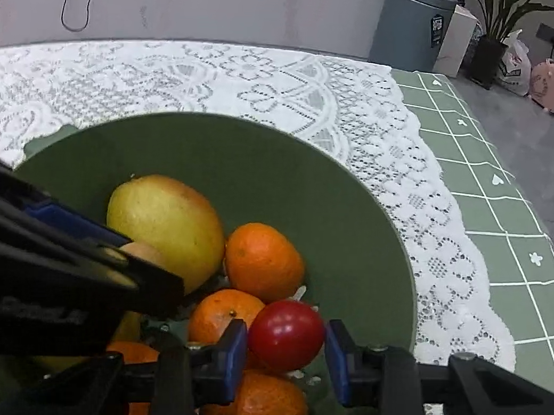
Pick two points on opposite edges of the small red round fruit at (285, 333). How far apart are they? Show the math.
Real span ~ 2.7 cm
Endpoints: (275, 301), (297, 369)
Span in pixels = sqrt((297 - 275)**2 + (369 - 301)**2) = 71 px
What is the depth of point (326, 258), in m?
0.212
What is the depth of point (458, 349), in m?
0.231
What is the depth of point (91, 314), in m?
0.073
